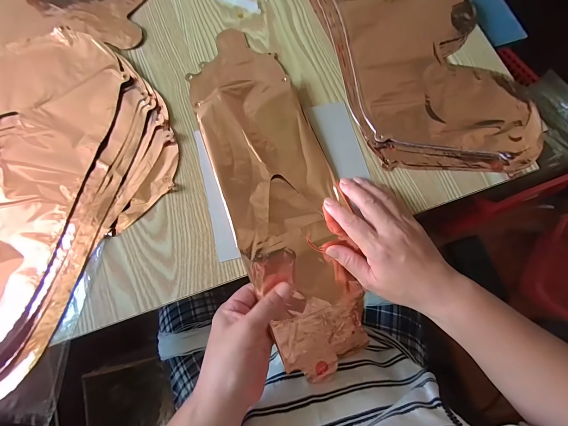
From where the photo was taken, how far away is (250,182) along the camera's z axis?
0.32 meters

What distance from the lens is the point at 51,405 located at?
27.9cm

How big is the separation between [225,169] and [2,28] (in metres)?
0.38

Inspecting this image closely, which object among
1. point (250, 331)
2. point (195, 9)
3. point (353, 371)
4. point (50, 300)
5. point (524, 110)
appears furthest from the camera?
point (195, 9)

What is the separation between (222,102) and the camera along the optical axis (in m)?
0.34

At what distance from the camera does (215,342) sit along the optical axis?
10.07 inches

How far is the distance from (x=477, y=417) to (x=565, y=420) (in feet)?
1.20

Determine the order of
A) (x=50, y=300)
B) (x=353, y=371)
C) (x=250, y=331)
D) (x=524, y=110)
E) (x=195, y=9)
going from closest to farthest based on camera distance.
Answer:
(x=250, y=331)
(x=50, y=300)
(x=353, y=371)
(x=524, y=110)
(x=195, y=9)

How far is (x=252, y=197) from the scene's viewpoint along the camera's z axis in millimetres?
315

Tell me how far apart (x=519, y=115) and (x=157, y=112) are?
18.22 inches

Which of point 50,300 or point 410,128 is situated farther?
point 410,128

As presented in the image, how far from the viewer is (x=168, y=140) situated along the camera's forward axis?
1.126 ft

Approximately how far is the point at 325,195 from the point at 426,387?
23.1 cm

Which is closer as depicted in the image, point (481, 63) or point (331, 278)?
point (331, 278)

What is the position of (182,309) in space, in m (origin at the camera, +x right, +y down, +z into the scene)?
(-0.172, 0.163, 0.474)

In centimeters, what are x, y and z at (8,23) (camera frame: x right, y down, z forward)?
(-38.3, -26.3, 39.3)

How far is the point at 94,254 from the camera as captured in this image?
0.995ft

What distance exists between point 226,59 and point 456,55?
31.7cm

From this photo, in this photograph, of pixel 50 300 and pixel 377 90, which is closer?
pixel 50 300

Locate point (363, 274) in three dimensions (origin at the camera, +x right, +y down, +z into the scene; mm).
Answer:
(82, 63, 288)

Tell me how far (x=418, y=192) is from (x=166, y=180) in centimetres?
29.7

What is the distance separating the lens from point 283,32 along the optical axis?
39.3cm

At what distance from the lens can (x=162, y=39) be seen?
386 mm
